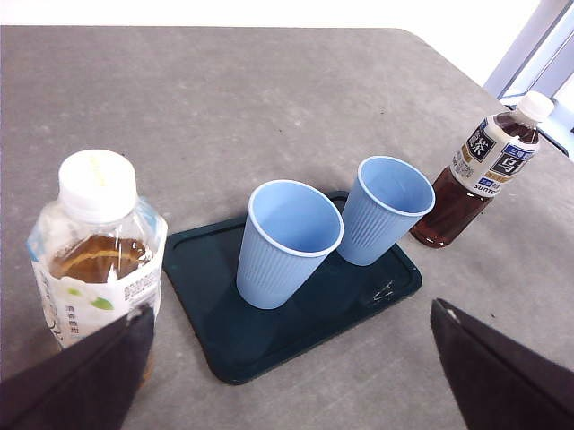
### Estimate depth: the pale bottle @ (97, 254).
18.7 cm

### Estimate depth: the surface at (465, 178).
44.7 cm

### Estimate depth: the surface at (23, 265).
35.9 cm

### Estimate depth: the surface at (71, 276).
18.6 cm

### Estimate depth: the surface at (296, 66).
73.9 cm

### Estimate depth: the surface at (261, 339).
37.3 cm

